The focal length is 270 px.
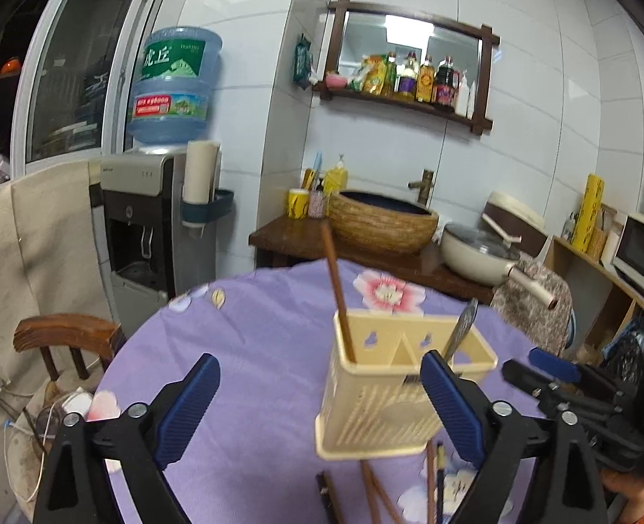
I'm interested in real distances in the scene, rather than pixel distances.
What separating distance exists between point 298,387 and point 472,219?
1095 millimetres

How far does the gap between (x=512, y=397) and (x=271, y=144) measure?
92.5 centimetres

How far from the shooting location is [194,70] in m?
0.56

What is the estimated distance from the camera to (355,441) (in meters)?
0.22

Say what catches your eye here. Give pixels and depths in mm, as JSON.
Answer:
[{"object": "metal utensil handle", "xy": [461, 330], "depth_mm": 235}]

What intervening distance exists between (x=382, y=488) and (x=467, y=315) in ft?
0.66

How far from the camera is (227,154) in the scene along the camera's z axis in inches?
32.16

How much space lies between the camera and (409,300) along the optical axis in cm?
56.5

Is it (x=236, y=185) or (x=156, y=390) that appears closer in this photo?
(x=156, y=390)

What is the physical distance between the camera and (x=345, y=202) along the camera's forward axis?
799mm

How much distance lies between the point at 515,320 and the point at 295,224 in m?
0.84

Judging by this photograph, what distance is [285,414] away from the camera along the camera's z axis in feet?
0.92

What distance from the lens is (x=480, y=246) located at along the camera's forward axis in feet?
2.27

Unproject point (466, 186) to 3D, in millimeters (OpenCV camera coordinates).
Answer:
(630, -340, 1034)

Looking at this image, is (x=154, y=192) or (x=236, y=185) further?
(x=236, y=185)

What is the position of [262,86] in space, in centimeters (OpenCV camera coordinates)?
(-18.5, -55.8, 70.7)

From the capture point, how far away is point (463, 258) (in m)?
0.72

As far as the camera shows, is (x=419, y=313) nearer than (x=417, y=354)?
No
